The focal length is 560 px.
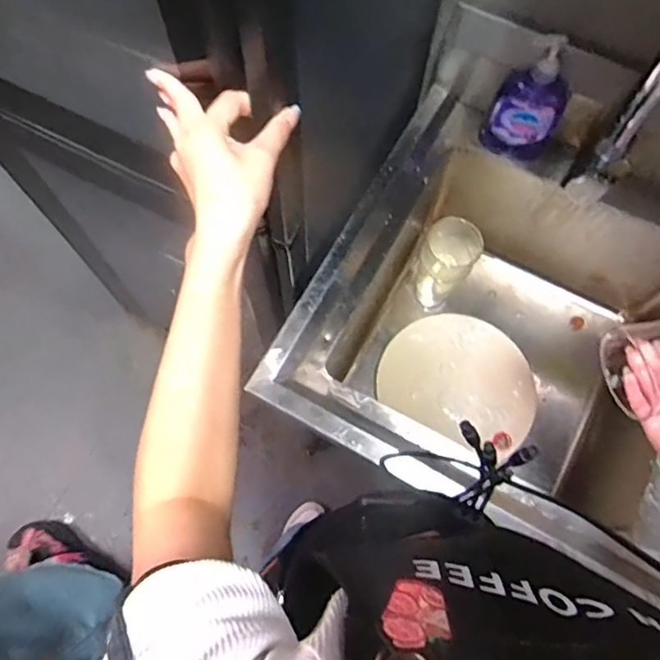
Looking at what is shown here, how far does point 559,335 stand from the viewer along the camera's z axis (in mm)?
1050

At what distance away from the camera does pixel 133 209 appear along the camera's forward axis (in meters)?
0.757

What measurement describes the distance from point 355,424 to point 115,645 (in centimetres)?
48.0

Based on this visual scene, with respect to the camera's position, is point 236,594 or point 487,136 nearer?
point 236,594

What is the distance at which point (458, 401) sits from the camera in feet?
3.151

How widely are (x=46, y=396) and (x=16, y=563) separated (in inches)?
19.34

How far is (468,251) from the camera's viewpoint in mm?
920

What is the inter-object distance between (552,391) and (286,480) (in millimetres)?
736

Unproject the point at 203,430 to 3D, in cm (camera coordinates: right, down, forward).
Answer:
(-8.9, 7.0, 39.1)

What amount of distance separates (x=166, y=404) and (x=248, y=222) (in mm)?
142

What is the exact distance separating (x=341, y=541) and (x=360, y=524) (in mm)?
23

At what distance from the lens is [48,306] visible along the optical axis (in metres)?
1.737

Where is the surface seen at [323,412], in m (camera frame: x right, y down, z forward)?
(-0.008, 0.103, 0.707)

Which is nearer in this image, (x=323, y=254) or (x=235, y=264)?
(x=235, y=264)

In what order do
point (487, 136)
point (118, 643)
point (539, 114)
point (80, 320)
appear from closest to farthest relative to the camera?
point (118, 643), point (539, 114), point (487, 136), point (80, 320)

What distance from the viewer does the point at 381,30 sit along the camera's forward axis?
0.711 meters

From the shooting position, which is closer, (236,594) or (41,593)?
(236,594)

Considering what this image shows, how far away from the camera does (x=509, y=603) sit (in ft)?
0.923

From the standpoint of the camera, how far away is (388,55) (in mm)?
734

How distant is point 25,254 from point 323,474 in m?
1.176

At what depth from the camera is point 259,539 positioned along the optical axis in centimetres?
142.8

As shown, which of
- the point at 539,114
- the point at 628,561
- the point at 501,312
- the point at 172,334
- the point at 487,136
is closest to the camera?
the point at 172,334

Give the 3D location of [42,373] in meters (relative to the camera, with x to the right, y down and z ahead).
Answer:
(-0.860, 0.128, 1.655)
